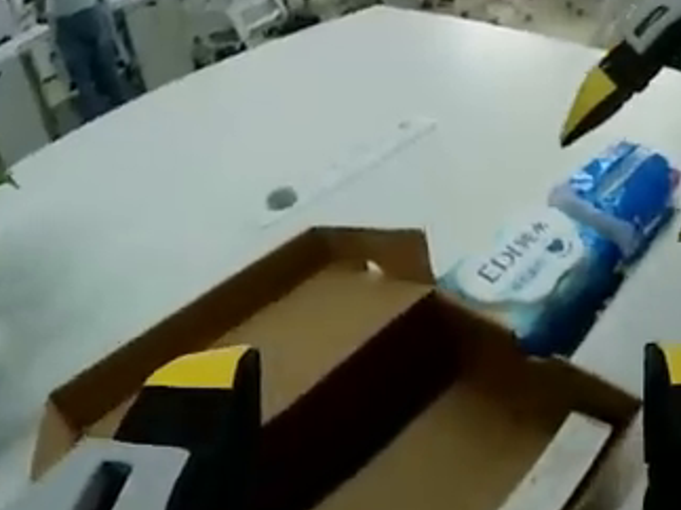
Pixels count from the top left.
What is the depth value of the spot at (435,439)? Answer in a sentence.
The spot at (435,439) has a depth from the camera of 299 mm.
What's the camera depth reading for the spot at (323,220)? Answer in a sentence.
By my estimate, the spot at (323,220) is 495 mm from the camera.
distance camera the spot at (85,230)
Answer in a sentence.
The camera sees the spot at (85,230) at a depth of 559 mm.
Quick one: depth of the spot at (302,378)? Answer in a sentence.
The photo places the spot at (302,378) at a depth of 265 mm.
